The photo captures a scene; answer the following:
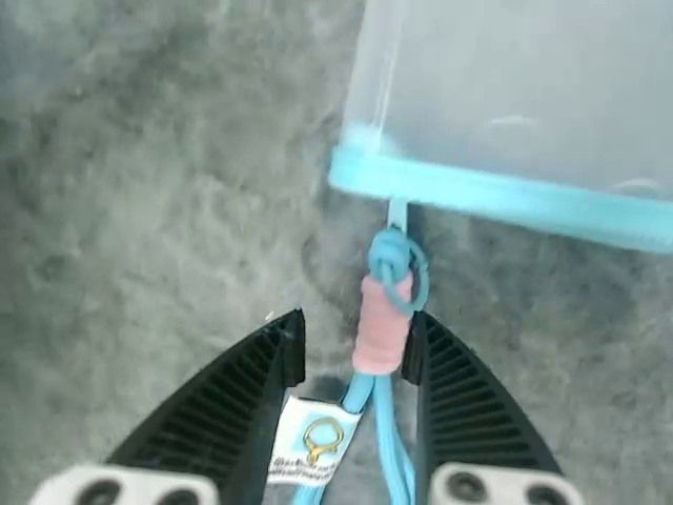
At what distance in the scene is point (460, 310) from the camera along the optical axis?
15.2 centimetres

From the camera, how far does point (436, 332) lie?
0.123 meters

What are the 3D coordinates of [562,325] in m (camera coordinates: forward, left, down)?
(0.153, -0.069, 0.023)

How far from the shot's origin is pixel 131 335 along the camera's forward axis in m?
0.152

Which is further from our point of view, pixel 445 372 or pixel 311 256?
pixel 311 256

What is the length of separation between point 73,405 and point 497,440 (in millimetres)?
139

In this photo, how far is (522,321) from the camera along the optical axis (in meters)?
0.153

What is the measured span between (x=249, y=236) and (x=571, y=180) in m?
0.100

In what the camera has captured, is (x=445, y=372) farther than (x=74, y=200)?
No

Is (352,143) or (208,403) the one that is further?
(352,143)

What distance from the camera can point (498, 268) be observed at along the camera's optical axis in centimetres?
14.9

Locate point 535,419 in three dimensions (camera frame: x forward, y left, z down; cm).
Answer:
(15.9, -6.4, 5.6)

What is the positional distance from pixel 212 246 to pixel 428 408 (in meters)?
0.084

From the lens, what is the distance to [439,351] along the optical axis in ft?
0.378

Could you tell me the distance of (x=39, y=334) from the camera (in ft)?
0.499

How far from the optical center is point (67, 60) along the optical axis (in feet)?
0.441

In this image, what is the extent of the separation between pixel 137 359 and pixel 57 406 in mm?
33
